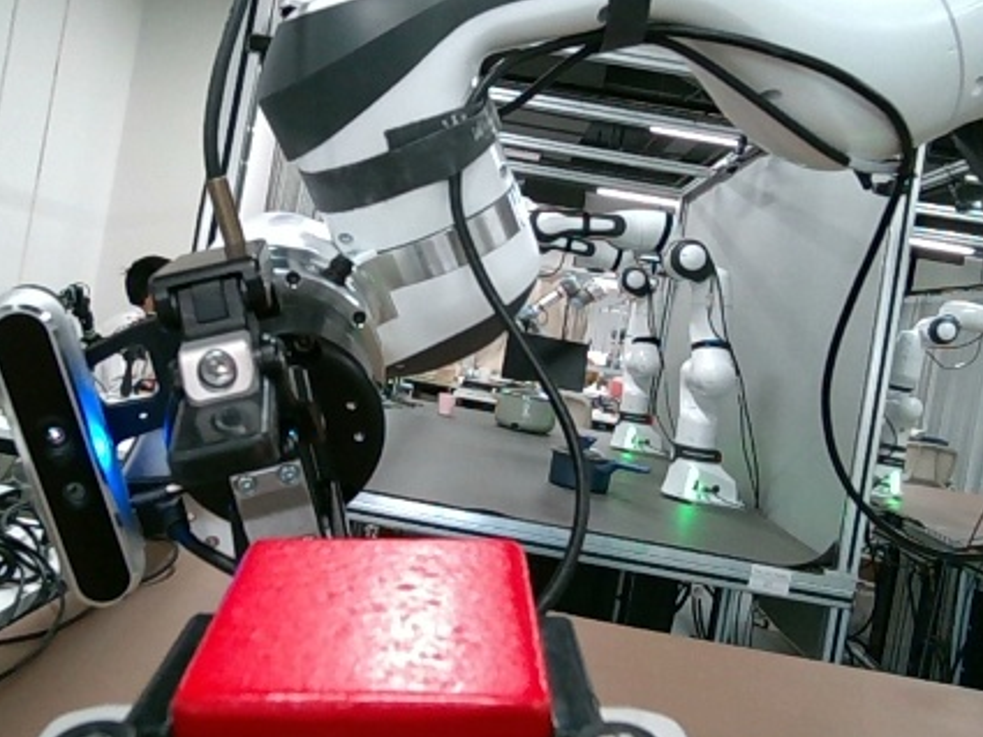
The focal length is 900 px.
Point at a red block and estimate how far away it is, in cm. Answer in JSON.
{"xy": [364, 701], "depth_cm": 11.5}
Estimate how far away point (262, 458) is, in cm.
29.9
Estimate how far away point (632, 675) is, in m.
1.012
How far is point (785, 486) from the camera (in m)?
2.175
